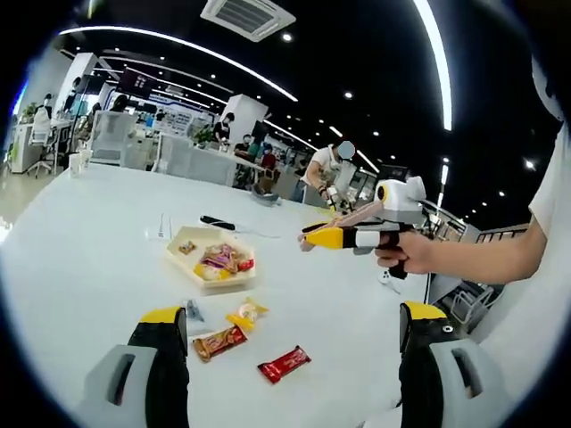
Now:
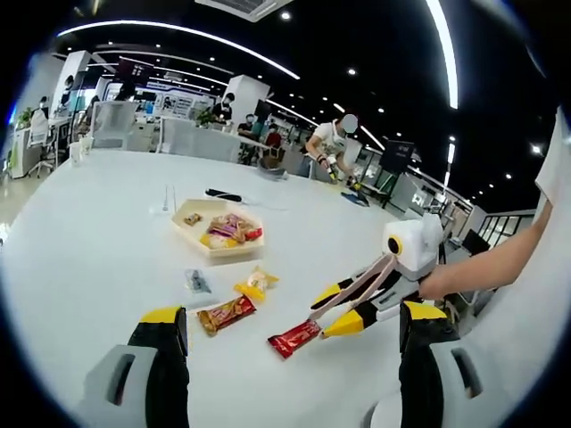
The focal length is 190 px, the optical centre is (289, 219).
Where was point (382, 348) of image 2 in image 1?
hidden
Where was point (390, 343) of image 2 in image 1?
hidden
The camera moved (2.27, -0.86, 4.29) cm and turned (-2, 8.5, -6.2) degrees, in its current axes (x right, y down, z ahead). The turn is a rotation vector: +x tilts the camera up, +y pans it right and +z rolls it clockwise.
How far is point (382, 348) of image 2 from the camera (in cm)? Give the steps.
Same point in image 1: hidden, so can't triangulate
Depth ≈ 32.8 cm
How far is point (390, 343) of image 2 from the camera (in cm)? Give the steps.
Same point in image 1: hidden, so can't triangulate
Depth ≈ 34.9 cm
